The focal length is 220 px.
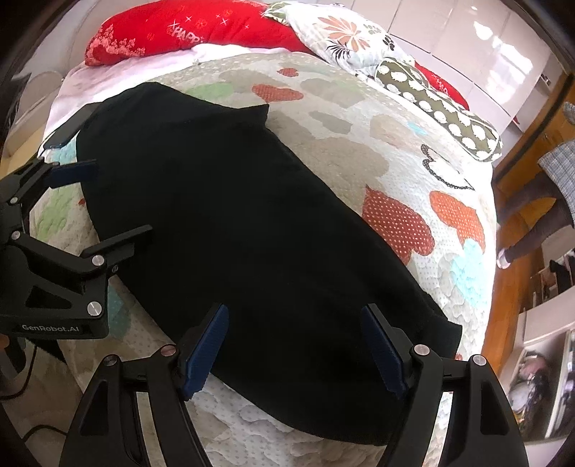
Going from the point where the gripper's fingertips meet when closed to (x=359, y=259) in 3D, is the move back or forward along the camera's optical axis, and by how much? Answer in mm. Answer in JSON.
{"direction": "forward", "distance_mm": 39}

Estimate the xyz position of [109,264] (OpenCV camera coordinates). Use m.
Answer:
(-0.093, 0.009, 0.083)

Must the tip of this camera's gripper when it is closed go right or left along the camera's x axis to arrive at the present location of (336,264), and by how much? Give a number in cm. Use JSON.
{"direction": "right", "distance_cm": 3.1}

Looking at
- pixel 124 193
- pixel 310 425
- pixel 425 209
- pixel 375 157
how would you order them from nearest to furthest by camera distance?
pixel 310 425, pixel 124 193, pixel 425 209, pixel 375 157

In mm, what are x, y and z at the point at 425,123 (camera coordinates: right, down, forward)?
(321, -301, 404)

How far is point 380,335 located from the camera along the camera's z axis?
0.281 feet

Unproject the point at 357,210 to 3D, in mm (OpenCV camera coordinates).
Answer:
(61, -36, 206)

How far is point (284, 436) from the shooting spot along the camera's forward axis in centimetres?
10.6

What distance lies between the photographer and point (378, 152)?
26.4cm

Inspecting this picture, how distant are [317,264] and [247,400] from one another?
107mm

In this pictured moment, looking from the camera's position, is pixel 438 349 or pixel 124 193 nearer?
pixel 438 349

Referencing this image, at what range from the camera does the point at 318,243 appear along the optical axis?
0.168 meters

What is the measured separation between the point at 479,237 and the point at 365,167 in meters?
0.190

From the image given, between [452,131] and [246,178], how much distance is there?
0.562 metres

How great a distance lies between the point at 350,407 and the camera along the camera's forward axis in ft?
0.371

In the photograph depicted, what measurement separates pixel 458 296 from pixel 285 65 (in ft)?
1.855

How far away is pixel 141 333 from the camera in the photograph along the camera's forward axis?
4.58 inches

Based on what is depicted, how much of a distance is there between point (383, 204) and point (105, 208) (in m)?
0.275

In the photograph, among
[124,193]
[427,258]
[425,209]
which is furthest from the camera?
[425,209]

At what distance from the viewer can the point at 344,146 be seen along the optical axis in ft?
0.839

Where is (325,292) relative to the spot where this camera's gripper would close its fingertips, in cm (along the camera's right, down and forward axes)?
(2.1, -0.5, 2.1)

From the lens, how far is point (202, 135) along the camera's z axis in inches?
7.85

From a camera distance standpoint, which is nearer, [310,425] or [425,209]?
[310,425]

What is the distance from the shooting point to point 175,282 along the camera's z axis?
0.131 m

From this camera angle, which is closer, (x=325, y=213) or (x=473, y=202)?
(x=325, y=213)

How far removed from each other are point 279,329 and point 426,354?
9.0cm

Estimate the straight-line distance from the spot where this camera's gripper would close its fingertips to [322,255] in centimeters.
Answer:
5.1
